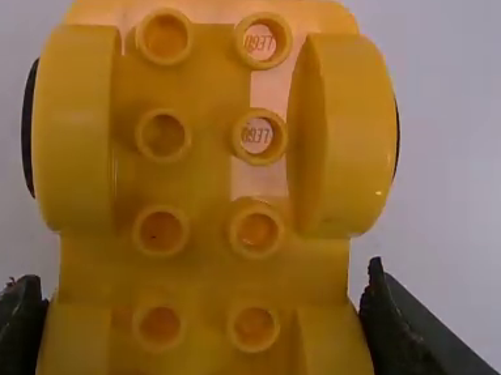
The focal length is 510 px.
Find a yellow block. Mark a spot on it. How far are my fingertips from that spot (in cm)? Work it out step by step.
Where the fingertips would meet: at (190, 307), depth ≈ 9.5 cm
Yellow block: at (216, 133), depth ≈ 8.1 cm
Ahead = object depth − fingertip depth = 8.1 − 9.5 = -1.4 cm
Right of the fingertips ≈ 0.4 cm
Down from the fingertips ≈ -3.3 cm
Straight-line distance = √(ahead² + right² + down²) = √((-1.4)² + 0.4² + (-3.3)²) = 3.6 cm
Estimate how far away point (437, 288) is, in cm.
14.5
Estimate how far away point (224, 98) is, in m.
0.081
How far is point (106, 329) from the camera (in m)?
0.079
